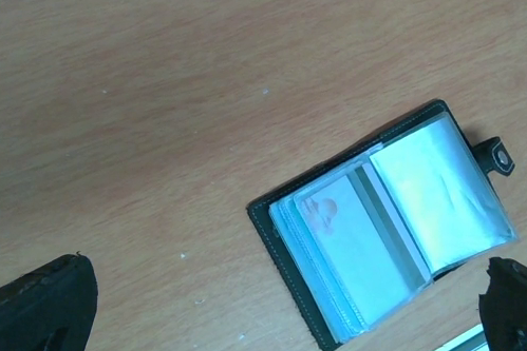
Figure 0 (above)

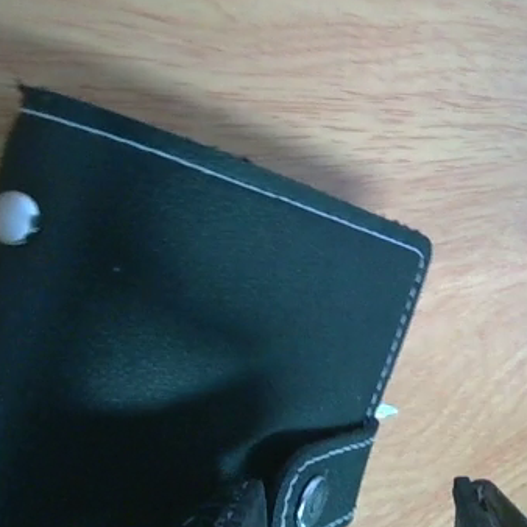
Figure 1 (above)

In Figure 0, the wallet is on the right.
